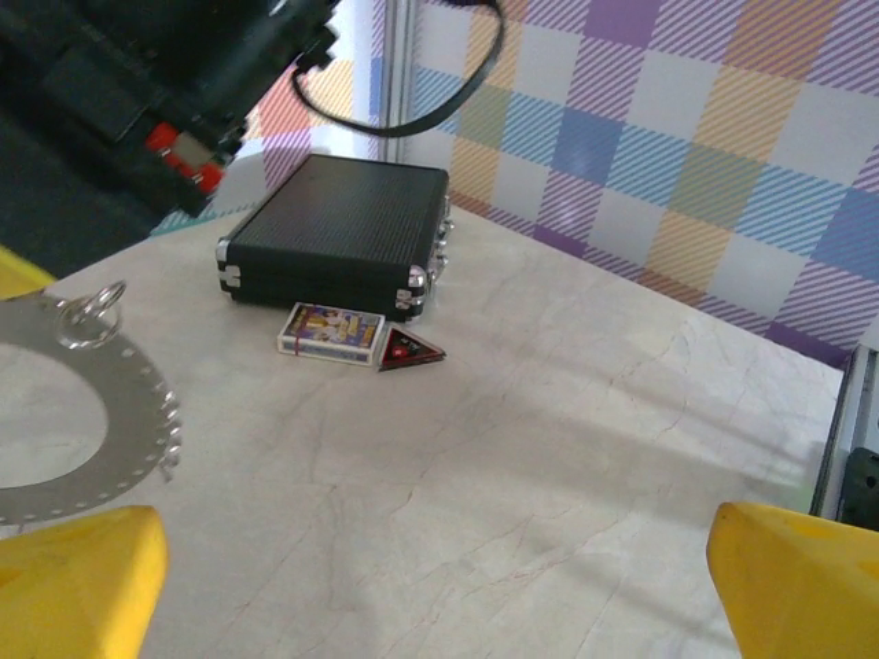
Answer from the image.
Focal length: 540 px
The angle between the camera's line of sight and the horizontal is 35 deg.
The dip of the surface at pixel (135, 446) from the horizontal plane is 88 deg.
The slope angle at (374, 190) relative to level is 1 deg.
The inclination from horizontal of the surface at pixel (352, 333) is 1 deg.
